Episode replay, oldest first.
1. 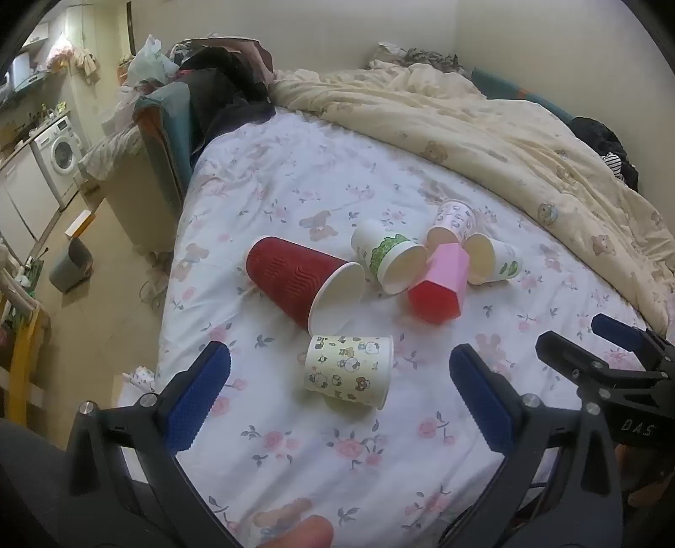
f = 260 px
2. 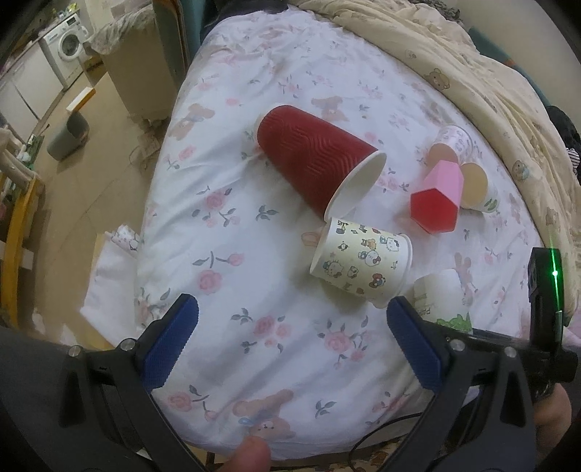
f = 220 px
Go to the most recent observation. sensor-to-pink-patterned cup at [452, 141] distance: 0.247 metres.
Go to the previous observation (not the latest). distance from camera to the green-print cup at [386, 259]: 0.285 metres.
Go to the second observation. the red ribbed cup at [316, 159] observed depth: 0.182 metres.
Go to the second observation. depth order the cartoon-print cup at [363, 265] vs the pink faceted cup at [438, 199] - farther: The pink faceted cup.
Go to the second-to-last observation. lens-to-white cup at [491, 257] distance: 0.294 metres.
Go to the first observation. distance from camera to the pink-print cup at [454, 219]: 0.342 metres.
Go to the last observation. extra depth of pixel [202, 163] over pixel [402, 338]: 0.129 metres.
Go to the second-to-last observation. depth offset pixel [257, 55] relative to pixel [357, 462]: 0.660 metres.
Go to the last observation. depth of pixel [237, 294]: 0.180 metres.
